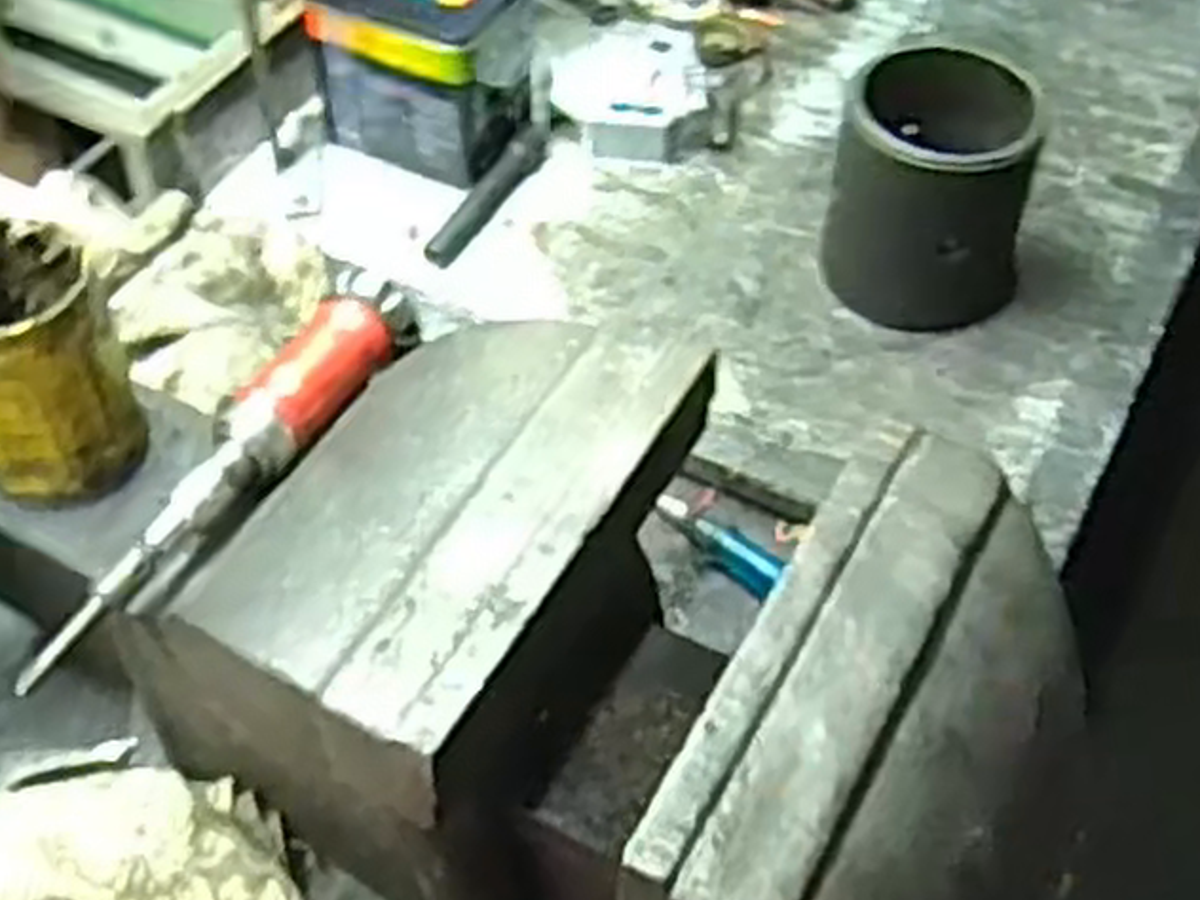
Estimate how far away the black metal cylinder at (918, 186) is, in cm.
88.3
